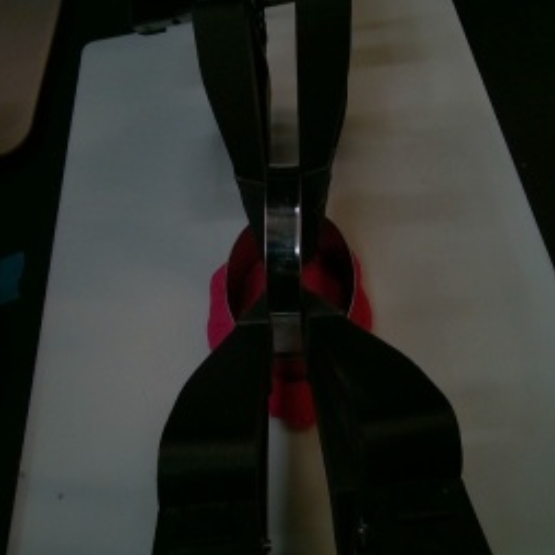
[INFO] the spot at (250, 518) vs the spot at (232, 363) nearer camera: the spot at (250, 518)
[INFO] true distance the spot at (250, 518) to the spot at (197, 403): 2.5 cm
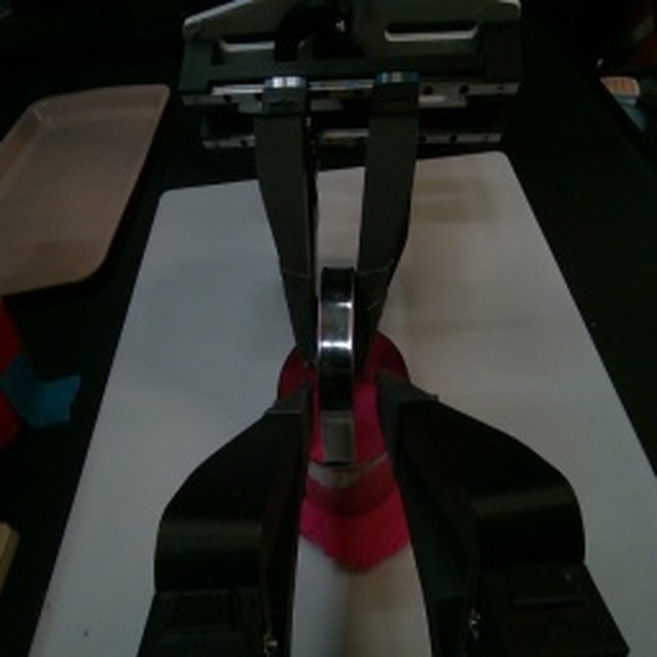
[INFO] the spot at (32, 103) vs the spot at (209, 571) nearer camera: the spot at (209, 571)
[INFO] true distance the spot at (447, 219) to the spot at (232, 463): 22.0 cm
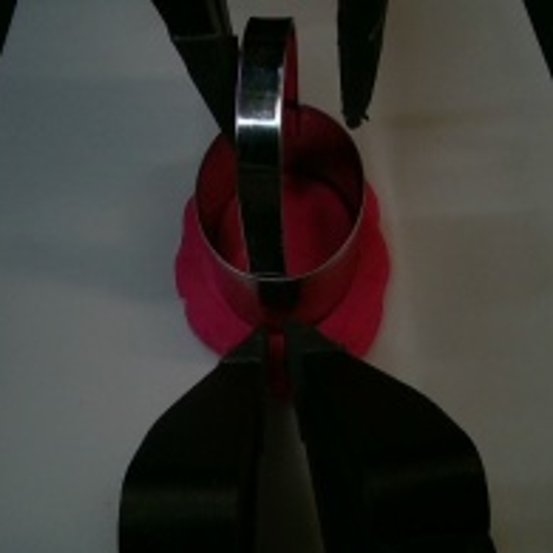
[INFO] the spot at (86, 526) vs the spot at (15, 353) nearer camera: the spot at (86, 526)
[INFO] true distance the spot at (41, 477) to the spot at (475, 344): 15.0 cm
